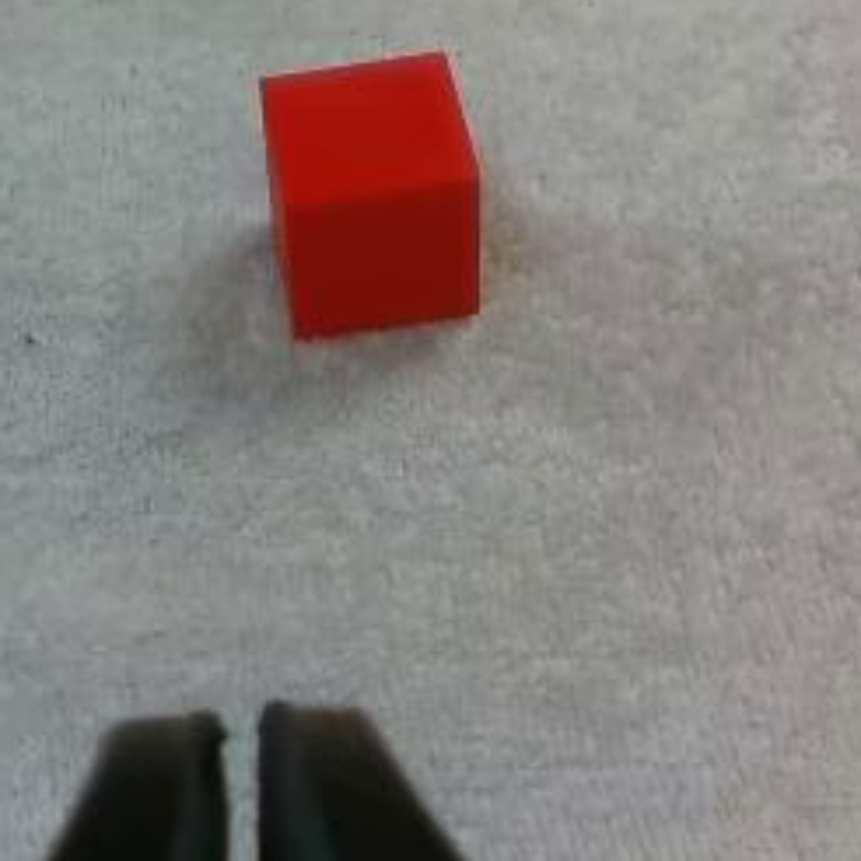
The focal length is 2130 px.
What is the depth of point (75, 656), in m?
0.383
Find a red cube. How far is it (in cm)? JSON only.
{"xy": [372, 162], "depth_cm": 40.7}
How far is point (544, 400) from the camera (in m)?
0.411
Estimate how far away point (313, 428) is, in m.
0.413
